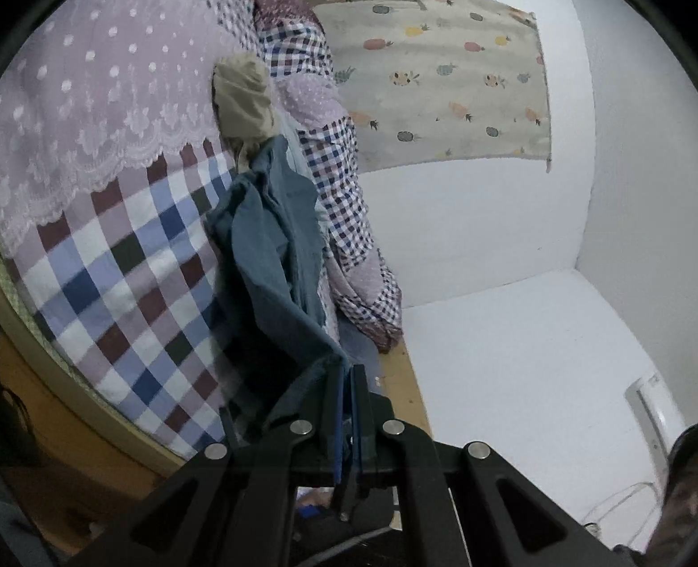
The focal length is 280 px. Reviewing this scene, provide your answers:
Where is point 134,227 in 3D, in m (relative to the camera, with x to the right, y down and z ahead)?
(-0.158, -0.044, 0.155)

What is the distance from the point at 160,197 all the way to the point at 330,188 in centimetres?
91.5

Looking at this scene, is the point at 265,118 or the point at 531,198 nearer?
the point at 265,118

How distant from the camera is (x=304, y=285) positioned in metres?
0.540

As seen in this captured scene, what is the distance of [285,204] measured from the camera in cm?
45.5

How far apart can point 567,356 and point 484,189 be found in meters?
1.297

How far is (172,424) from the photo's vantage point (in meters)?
0.191

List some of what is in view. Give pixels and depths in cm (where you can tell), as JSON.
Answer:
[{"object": "beige garment", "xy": [242, 104], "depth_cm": 25.4}, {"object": "blue garment", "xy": [277, 242]}, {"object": "pineapple-print cloth", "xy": [447, 77], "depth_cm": 118.1}, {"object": "white wall", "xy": [505, 242], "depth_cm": 186.6}, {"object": "bed", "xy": [126, 260], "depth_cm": 15.2}]

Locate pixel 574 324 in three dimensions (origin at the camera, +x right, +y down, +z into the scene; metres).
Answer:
(1.761, 0.285, 1.592)

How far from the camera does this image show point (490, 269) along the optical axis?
78.68 inches

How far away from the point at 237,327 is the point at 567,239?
270.3 cm

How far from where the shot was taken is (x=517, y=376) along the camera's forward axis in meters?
1.428

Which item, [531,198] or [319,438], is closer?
[319,438]

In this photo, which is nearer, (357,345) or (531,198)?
(357,345)

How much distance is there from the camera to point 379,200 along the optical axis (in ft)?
5.293

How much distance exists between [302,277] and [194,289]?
0.297m

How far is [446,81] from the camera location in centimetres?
119.6

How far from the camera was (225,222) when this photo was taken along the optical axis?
0.858 ft
